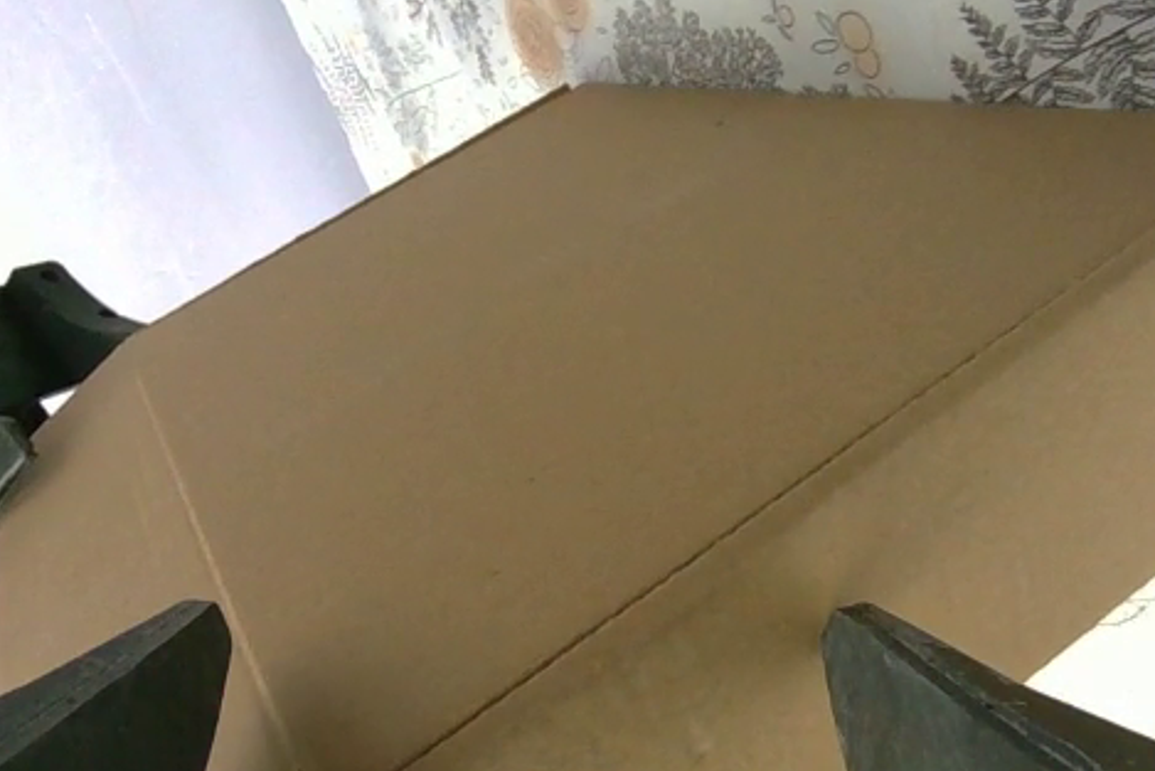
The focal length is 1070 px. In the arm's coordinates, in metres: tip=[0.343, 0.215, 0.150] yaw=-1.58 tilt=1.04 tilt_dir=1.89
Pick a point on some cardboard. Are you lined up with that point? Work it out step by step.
Cardboard: pixel (735, 363)
Going straight down, the gripper lands at: (526, 606)
Gap right in the image ≈ -0.020 m (measured parallel to the ground, though from here the point appears right of the landing spot)
Gap up in the image ≈ -0.011 m (measured parallel to the ground, though from here the point appears above the landing spot)
Image right, in the arm's axes = (cos(yaw), sin(yaw)) = (cos(-1.58), sin(-1.58)) = (-0.009, -1.000)
Image up, in the arm's axes = (-sin(yaw), cos(yaw)) = (1.000, -0.009)
Move = gap right · image right + gap up · image up = -0.020 · (-0.009, -1.000) + (-0.011) · (1.000, -0.009) = (-0.011, 0.020) m
Goal = tip + move = (0.343, 0.215) + (-0.011, 0.020) = (0.332, 0.235) m
Length of the move = √((-0.011)² + 0.020²) = 0.023 m
Lined up (within 0.02 m)? 0.023 ≥ 0.02, so no
